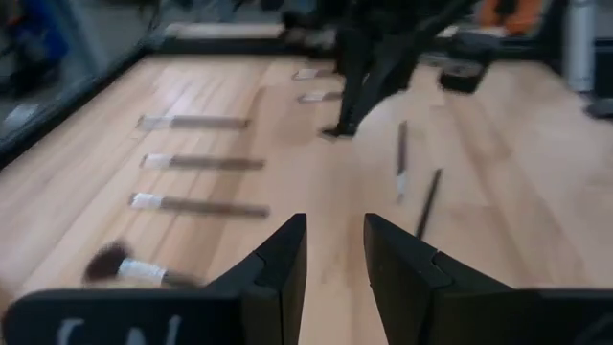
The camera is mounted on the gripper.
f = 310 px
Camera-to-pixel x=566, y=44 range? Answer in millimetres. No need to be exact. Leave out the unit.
474

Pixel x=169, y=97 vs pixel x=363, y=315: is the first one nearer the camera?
No.

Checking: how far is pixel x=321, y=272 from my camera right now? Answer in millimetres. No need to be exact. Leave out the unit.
240

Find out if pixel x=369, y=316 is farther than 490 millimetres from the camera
No.

